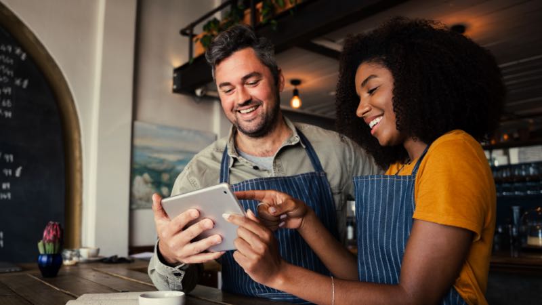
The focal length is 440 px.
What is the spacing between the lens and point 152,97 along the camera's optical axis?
5035mm

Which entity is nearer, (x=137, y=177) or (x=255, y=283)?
(x=255, y=283)

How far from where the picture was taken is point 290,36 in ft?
12.2

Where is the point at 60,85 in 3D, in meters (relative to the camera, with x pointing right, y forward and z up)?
(-2.08, 4.30, 0.66)

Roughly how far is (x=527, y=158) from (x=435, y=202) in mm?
6895

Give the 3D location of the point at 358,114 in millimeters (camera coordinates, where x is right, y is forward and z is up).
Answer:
(283, 1413, 124)

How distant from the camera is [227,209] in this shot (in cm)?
111

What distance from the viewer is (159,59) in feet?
16.9

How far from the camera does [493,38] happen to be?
412cm

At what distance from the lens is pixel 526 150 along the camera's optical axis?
23.0 feet

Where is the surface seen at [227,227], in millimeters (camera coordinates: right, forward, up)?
(-115, 1158, -199)

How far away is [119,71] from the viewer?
15.0ft

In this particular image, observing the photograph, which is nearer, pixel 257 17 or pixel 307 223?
pixel 307 223

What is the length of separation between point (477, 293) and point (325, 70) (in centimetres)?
421

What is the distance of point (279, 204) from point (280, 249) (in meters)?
0.35

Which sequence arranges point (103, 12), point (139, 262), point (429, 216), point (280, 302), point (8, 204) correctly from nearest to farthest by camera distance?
1. point (429, 216)
2. point (280, 302)
3. point (139, 262)
4. point (8, 204)
5. point (103, 12)

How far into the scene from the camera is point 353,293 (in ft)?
3.48

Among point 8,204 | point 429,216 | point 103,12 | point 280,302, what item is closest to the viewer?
point 429,216

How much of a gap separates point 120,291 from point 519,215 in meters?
3.86

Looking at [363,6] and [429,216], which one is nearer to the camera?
[429,216]

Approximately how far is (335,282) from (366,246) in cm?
25

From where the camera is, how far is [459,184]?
100cm

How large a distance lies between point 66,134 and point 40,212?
809 millimetres
